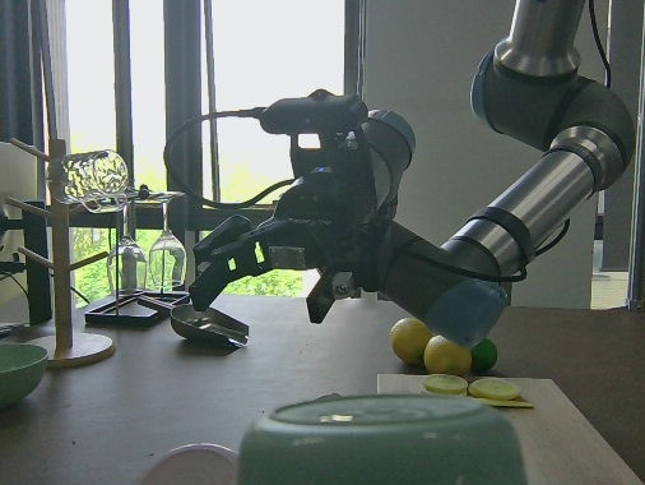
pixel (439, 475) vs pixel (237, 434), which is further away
pixel (237, 434)

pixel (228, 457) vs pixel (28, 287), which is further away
pixel (28, 287)

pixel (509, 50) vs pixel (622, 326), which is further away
pixel (622, 326)

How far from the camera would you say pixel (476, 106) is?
~826 mm

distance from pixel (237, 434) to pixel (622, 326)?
~837 mm

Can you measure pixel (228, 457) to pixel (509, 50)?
~638 mm

